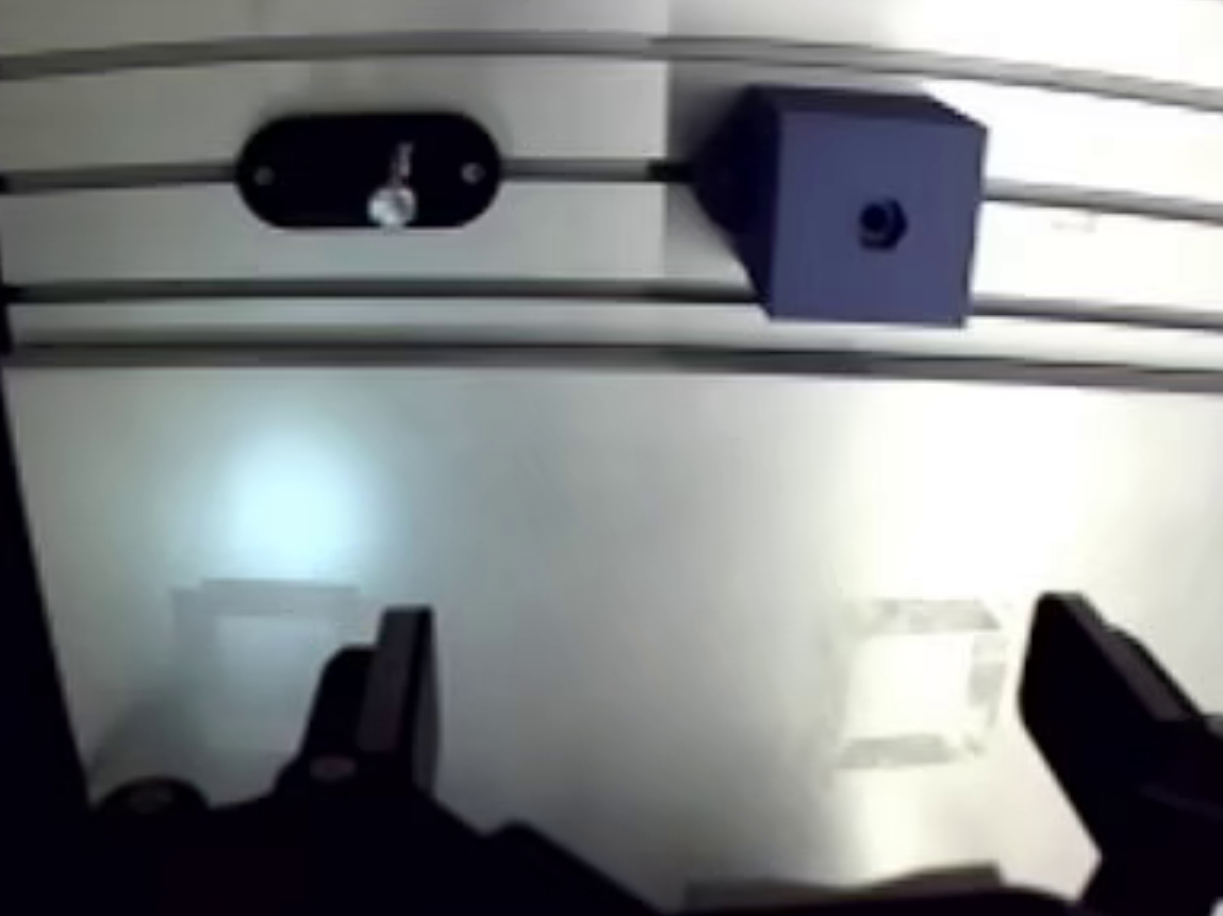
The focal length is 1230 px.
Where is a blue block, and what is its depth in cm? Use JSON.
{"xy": [863, 209], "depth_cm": 41.0}
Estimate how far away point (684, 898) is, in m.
0.622
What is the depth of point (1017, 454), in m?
0.505
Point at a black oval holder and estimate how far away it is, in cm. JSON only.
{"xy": [308, 177], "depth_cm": 46.0}
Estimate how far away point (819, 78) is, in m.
0.448
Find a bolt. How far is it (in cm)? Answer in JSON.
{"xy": [397, 189], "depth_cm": 42.7}
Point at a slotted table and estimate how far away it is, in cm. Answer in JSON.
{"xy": [771, 489], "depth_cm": 51.6}
